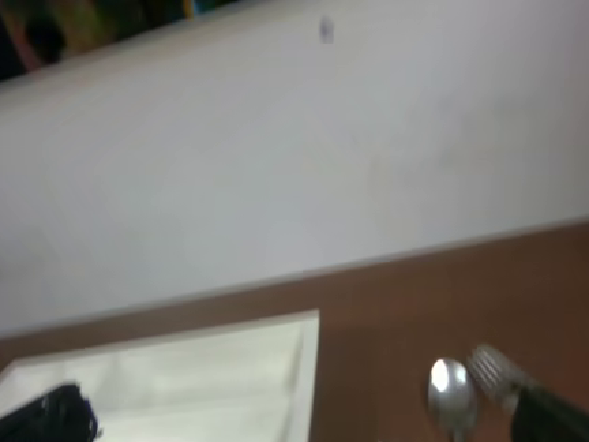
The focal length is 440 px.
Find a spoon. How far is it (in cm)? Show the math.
Location: (453, 401)
Edge pixels: (436, 421), (476, 421)
Apparent span = 476 - 436 = 40 px
True span ≈ 3.5 cm
Depth = focal length · true span / apparent span = 440 · 3.5 / 40 = 38.5 cm
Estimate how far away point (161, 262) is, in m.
0.710
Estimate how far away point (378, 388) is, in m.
0.466
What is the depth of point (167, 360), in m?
0.547
